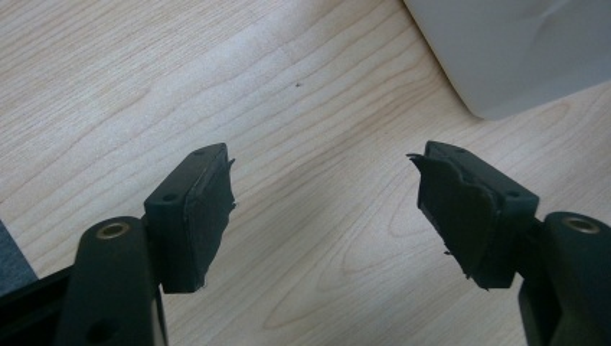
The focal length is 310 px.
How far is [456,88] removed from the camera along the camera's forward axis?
161mm

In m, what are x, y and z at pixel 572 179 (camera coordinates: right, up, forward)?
(0.146, -0.004, 0.167)

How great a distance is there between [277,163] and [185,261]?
8.3 cm

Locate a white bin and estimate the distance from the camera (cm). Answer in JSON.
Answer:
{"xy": [518, 49], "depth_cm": 12.1}

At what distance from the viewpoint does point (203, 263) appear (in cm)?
8.3

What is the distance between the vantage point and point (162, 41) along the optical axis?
156mm

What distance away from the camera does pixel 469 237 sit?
0.082 metres

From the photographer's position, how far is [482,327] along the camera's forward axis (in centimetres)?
15.4

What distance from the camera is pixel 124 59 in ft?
0.504

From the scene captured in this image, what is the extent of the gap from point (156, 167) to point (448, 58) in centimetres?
15.3

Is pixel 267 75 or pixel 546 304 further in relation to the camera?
pixel 267 75

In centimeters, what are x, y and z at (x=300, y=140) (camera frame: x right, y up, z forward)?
(-0.2, 1.6, 15.7)

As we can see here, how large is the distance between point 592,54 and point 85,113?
205 mm

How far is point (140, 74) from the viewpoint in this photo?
0.153 meters

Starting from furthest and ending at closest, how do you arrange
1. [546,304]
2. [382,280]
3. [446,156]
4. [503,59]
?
[382,280] > [503,59] > [446,156] > [546,304]

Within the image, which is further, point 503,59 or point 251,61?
point 251,61

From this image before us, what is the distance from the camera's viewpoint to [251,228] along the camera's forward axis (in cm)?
15.0

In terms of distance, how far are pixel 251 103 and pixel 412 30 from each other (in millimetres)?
96
